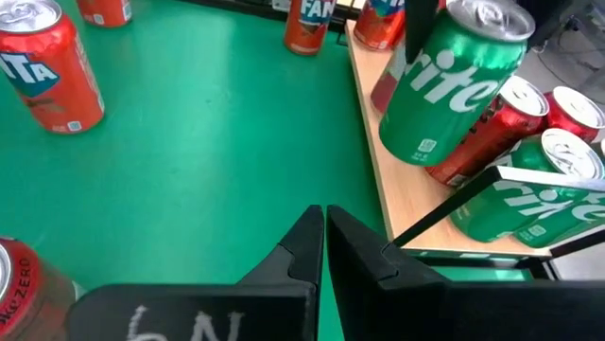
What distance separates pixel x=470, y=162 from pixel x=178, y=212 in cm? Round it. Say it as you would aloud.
Thirty centimetres.
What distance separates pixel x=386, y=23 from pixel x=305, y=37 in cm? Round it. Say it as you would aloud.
Twelve centimetres.
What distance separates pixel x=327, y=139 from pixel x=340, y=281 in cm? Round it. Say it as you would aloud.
Thirty-four centimetres.
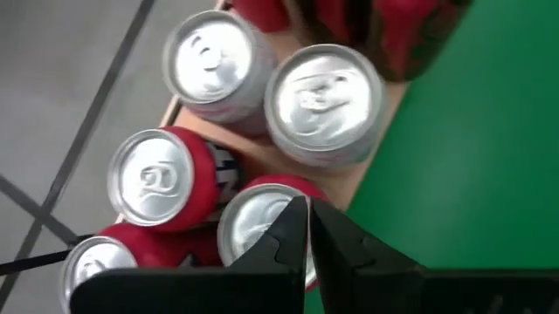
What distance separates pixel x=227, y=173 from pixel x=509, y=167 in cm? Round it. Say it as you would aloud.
Twenty-five centimetres.
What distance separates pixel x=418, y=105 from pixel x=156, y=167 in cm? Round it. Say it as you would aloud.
Twenty-five centimetres.
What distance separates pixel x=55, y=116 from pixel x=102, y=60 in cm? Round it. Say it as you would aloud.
Forty centimetres.
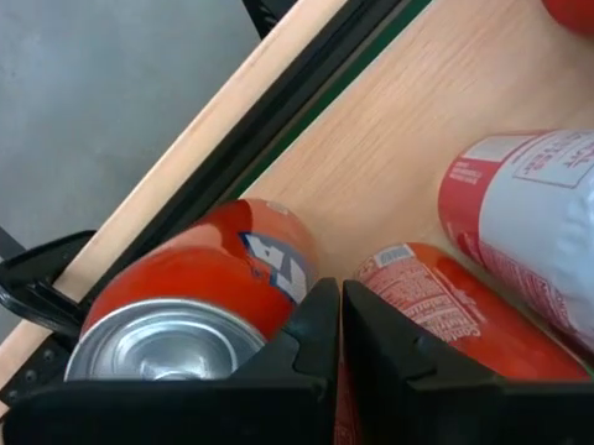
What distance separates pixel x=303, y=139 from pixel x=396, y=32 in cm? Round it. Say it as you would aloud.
Seven centimetres.
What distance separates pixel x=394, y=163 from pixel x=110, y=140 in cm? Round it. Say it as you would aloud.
One hundred six centimetres.
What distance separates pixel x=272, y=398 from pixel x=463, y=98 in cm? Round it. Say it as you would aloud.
Nineteen centimetres.
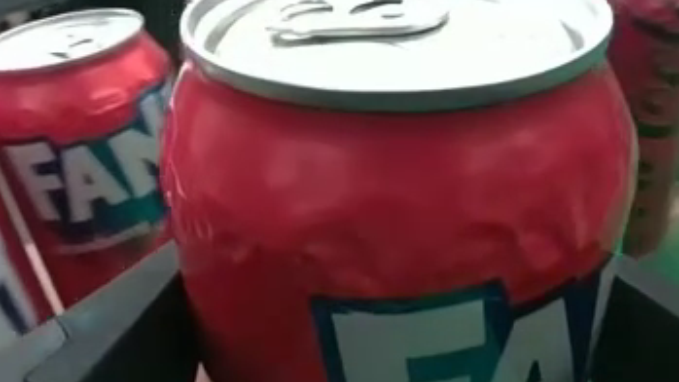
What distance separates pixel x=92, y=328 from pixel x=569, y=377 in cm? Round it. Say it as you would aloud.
Six centimetres.
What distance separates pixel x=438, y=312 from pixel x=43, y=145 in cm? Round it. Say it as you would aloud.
Sixteen centimetres.
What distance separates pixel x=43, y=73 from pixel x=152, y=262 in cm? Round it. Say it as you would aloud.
Twelve centimetres.
